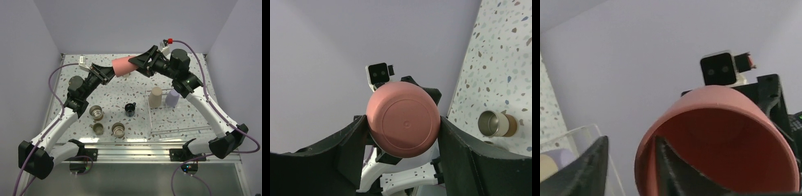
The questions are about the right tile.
Q: How far is the cup at pixel (x=722, y=142) beyond where the jaws currently end, along the gripper axis?
A: about 1.4 inches
Q: Should the jaws be shifted right to match up with the cup at pixel (x=722, y=142)?
A: yes
